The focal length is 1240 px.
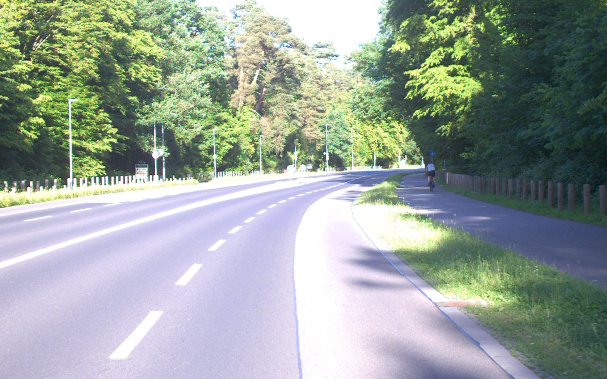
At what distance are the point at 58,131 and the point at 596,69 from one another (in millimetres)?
44201

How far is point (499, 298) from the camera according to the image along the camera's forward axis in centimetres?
1417

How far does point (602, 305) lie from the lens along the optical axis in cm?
1272

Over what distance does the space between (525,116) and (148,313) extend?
35.9 meters

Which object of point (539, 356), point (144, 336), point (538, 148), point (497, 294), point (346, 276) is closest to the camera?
point (539, 356)

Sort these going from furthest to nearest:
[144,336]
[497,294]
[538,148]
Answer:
[538,148] → [497,294] → [144,336]

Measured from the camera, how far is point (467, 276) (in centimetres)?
1661

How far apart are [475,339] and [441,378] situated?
6.87 feet

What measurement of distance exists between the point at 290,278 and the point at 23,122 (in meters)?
50.7

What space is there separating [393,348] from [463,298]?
159 inches

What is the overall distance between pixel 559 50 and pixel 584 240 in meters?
22.2

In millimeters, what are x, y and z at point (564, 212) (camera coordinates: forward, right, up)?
(33982, 7132, -616)

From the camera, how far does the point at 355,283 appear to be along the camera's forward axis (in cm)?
1628

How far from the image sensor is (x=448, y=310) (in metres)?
13.5

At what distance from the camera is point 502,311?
13.2 meters

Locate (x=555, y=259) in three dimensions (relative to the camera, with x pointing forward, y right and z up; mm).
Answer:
(19495, 3947, -1098)

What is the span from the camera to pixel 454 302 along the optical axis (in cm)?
1418

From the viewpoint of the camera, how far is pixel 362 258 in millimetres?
20674

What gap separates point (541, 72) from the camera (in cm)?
4750

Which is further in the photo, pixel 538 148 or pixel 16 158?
pixel 16 158

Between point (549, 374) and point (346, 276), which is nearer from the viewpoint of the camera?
point (549, 374)

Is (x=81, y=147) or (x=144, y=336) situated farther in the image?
(x=81, y=147)

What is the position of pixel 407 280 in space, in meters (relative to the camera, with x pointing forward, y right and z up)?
(16.88, 1.41, -1.24)
